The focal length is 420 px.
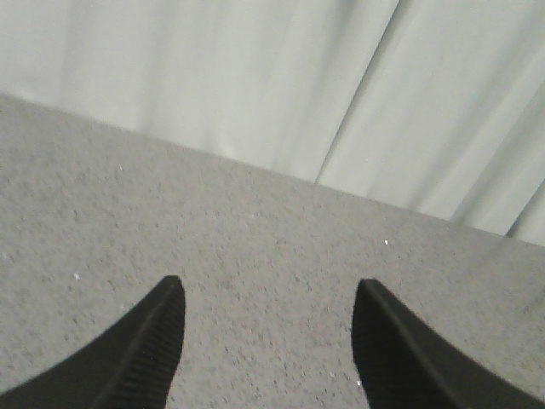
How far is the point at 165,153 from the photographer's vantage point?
0.52 metres

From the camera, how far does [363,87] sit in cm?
55.6

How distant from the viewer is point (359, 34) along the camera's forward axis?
0.51 meters

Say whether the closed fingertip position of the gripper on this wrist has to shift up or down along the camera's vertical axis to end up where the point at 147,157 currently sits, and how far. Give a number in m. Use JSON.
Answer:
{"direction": "up", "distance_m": 0.069}

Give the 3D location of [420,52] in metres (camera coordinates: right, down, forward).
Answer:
(0.186, -0.170, 0.534)

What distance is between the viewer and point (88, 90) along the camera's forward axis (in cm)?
49.4

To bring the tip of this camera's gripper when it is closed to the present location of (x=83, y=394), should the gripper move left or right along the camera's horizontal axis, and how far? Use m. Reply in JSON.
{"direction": "left", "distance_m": 0.028}

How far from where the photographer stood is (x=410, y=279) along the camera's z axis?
1.694 feet

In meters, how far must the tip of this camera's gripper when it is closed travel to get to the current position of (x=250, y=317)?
0.26

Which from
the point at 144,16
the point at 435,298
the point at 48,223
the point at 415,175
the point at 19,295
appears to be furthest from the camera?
the point at 415,175

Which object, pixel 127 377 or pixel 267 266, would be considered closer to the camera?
pixel 127 377

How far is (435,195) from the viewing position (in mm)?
682

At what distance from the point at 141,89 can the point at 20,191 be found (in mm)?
193

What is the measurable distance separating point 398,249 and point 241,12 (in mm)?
360

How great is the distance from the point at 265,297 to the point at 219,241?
7.7 cm

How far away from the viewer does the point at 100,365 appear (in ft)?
0.23

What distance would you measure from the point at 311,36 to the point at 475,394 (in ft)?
1.60

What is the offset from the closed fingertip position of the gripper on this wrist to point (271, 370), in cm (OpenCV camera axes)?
(-0.1, 10.9, 21.3)

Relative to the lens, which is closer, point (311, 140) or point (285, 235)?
point (285, 235)

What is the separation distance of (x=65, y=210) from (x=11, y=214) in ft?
0.14

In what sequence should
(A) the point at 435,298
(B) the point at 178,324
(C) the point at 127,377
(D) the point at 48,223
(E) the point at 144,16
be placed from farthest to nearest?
(A) the point at 435,298 > (E) the point at 144,16 > (D) the point at 48,223 > (B) the point at 178,324 > (C) the point at 127,377

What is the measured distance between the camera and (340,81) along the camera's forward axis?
0.54m

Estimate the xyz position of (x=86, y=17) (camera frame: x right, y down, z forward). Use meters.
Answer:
(-0.196, -0.178, 0.444)

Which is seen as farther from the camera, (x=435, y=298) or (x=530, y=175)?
(x=530, y=175)

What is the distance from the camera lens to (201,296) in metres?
0.36

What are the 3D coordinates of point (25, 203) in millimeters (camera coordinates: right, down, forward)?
(-213, 14, 366)

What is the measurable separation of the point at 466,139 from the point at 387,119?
0.472 feet
